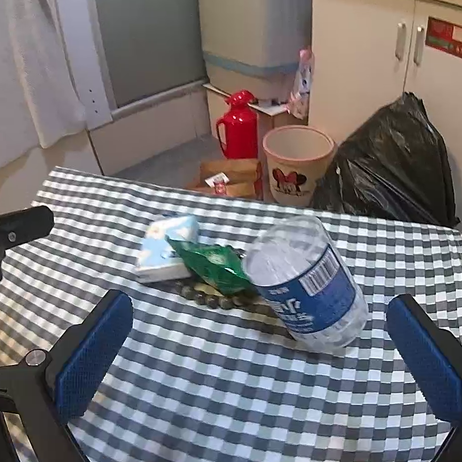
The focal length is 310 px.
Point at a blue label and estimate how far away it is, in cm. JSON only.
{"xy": [315, 300], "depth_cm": 18.1}
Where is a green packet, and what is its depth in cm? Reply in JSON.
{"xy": [216, 265], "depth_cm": 23.4}
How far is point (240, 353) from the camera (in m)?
0.218
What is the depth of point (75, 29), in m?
0.857
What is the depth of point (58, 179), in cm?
38.6
